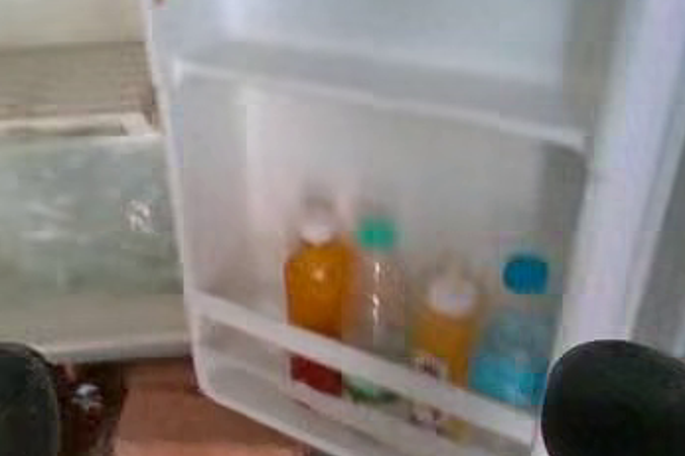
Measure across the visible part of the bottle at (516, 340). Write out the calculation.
True size: about 11.1 cm
Endpoints: (502, 399), (538, 255)
Size in the image = sqrt((538 - 502)^2 + (399 - 255)^2) = 148 px
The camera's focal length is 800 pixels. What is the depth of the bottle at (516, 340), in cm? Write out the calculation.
Distance = focal length * true size / size in the image = 800 * 11.1 / 148 = 60.0 cm
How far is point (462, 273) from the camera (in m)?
0.618
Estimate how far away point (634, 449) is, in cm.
8.4
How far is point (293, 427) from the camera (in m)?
0.751
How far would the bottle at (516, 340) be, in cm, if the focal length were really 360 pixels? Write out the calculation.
Distance = focal length * true size / size in the image = 360 * 11.1 / 148 = 27.0 cm
